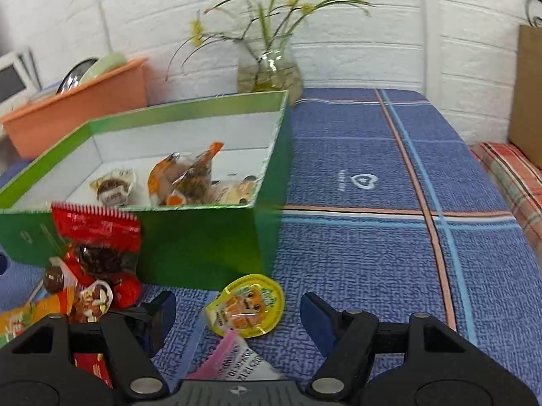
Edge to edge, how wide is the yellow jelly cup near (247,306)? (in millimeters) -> 46mm
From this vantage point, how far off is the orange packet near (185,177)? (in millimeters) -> 222mm
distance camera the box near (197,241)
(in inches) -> 6.8in
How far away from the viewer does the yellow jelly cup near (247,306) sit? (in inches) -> 6.5in
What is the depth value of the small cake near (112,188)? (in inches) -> 11.5in
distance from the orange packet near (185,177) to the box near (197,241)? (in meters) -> 0.068m
